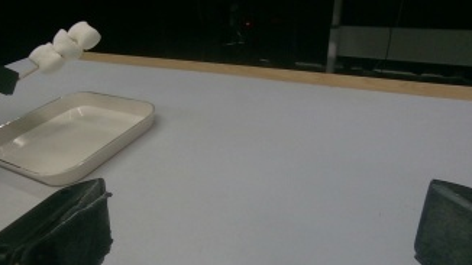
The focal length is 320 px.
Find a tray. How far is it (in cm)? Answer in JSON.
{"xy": [52, 145], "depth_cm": 34.0}
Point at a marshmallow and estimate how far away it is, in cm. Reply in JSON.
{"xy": [84, 34], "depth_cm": 31.1}
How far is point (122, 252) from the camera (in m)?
0.222
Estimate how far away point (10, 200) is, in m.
0.276
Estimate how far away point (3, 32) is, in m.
0.947
